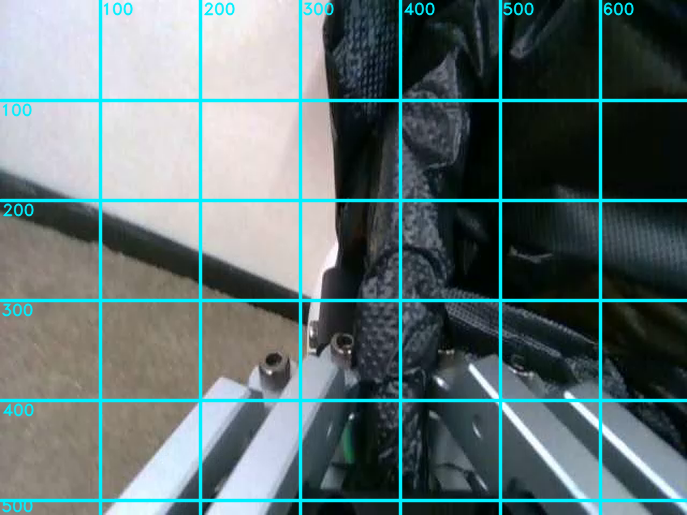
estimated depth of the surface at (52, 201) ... 42 centimetres
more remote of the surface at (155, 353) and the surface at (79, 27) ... The surface at (155, 353)
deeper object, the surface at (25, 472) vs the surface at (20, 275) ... The surface at (20, 275)
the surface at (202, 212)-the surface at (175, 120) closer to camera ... The surface at (175, 120)
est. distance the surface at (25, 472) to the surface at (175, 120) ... 31 centimetres
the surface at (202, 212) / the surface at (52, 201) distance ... 18 centimetres
